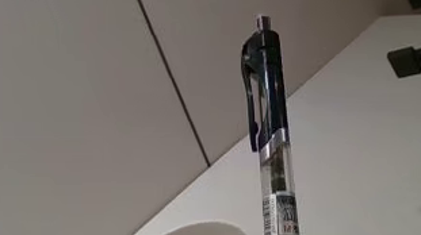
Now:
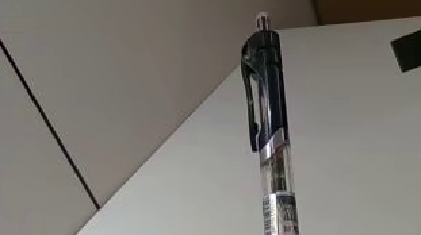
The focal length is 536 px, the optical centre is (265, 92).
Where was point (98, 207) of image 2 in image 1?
[208, 164]
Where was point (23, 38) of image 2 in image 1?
[158, 4]
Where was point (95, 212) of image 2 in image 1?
[206, 169]
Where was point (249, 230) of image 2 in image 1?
[351, 196]
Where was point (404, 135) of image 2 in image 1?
out of view
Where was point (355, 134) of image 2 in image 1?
out of view
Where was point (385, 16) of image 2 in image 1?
out of view
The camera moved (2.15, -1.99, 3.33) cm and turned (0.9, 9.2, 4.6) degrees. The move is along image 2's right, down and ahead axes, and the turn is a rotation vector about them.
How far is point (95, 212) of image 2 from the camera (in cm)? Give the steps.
Match in image 1: (206, 169)
Lens distortion: small
Corrected for the turn = (206, 169) rotated by (-0.9, -9.2, -4.6) degrees = (123, 188)
Parallax in x = 123 - 95 = 28 px
Pixels from centre = 123 - 265 = -142 px
Depth = (focal length * move right - pixels from centre * move ahead) / parallax = (536 * 2.15 - (-142) * 3.33) / 28 = (1152.4 - (-472.86)) / 28 = 1625.26 / 28 = 58.0 cm
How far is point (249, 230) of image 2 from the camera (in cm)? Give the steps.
Match in image 1: (351, 196)
Lens distortion: small
Corrected for the turn = (351, 196) rotated by (-0.9, -9.2, -4.6) degrees = (273, 200)
Parallax in y = 200 - 230 = -30 px
Pixels from centre = 200 - 92 = 108 px
Depth = (focal length * move down - pixels from centre * move ahead) / parallax = (536 * (-1.99) - 108 * 3.33) / (-30) = (-1066.64 - 359.64) / (-30) = -1426.28 / (-30) = 47.5 cm
